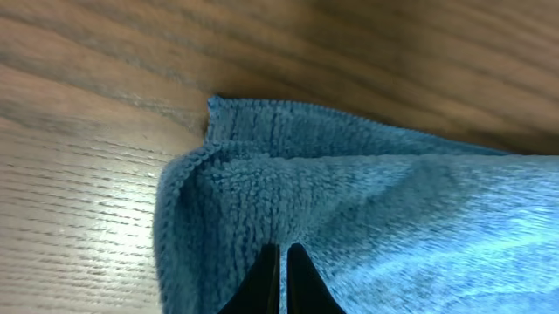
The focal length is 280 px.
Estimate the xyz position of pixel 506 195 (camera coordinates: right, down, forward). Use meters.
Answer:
(0.098, 0.017, 0.122)

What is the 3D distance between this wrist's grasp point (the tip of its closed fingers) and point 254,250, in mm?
10

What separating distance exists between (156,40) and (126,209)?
69 millimetres

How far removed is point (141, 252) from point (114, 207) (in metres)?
0.023

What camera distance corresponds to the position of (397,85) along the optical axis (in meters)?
0.127

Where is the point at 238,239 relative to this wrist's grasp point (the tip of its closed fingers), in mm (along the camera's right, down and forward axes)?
(-15, -4, 6)

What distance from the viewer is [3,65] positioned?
0.100 metres

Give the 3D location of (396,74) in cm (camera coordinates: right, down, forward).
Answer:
(5.1, -3.7, 12.6)

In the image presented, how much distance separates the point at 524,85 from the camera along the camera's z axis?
0.138 metres

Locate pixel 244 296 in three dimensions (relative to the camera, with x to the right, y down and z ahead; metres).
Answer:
(-0.008, 0.030, 0.060)

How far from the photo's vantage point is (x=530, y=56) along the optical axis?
0.135 metres

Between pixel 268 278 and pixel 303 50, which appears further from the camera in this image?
pixel 303 50

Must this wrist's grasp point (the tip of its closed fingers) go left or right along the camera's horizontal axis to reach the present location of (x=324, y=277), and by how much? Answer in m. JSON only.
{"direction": "right", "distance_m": 0.019}

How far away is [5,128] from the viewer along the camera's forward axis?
104 mm

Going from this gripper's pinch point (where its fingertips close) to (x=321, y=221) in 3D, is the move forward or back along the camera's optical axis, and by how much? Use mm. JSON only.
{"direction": "forward", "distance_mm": 22}

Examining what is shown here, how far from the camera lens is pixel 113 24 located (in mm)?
104

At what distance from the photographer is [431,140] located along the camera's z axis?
13.3cm

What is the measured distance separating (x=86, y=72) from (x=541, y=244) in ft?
0.717

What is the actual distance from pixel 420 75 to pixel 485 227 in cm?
7.3

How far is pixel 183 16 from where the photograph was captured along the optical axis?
0.107 m

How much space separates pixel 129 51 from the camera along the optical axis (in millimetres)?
106

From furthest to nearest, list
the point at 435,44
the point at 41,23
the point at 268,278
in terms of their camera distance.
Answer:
the point at 435,44
the point at 41,23
the point at 268,278

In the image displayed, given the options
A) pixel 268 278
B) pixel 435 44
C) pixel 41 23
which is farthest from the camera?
pixel 435 44

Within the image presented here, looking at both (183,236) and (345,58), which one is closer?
(183,236)

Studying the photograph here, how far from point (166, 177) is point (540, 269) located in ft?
0.623

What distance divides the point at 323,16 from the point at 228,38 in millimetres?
40

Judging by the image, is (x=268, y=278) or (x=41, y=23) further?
(x=41, y=23)
